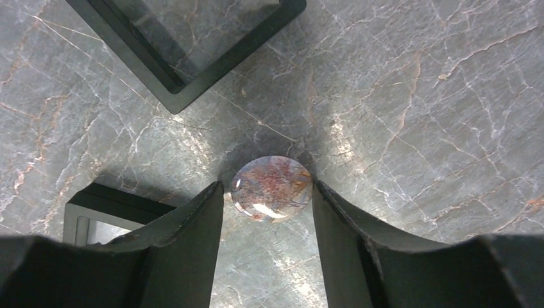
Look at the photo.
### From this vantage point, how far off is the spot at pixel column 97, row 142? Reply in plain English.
About 5.6 inches from the camera.

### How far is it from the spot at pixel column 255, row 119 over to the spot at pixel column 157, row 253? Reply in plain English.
~3.5 inches

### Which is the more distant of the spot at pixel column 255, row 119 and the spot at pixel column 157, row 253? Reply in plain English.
Probably the spot at pixel column 255, row 119.

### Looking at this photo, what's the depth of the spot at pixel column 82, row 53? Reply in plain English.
Close to 4.9 inches.

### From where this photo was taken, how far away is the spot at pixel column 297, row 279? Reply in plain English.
Maybe 7.2 inches.

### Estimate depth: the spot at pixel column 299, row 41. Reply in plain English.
Looks like 4.8 inches.

